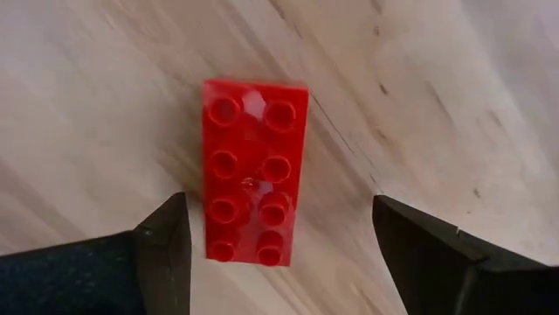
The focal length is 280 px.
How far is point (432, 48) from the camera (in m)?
0.10
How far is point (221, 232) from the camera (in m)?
0.10
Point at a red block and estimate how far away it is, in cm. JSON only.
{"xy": [255, 112], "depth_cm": 8.8}
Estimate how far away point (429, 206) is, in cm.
11.6
